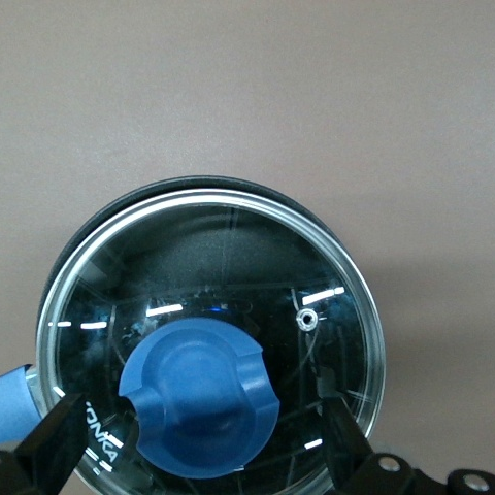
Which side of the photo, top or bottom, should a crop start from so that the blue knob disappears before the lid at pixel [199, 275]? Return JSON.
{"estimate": "bottom"}
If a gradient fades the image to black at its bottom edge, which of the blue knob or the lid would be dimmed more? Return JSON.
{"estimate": "the blue knob"}
